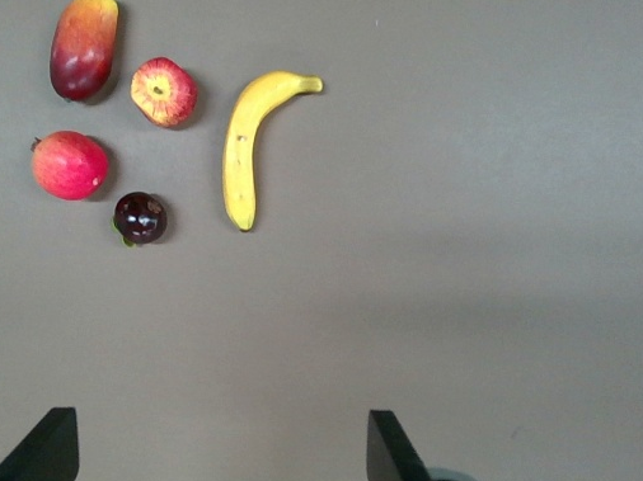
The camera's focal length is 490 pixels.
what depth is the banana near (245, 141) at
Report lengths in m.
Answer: It's 0.546m away.
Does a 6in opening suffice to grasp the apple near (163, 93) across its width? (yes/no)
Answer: Yes
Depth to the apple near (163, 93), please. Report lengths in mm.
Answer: That's 518mm.
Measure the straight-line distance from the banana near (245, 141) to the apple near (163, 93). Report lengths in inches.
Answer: Roughly 4.0in.
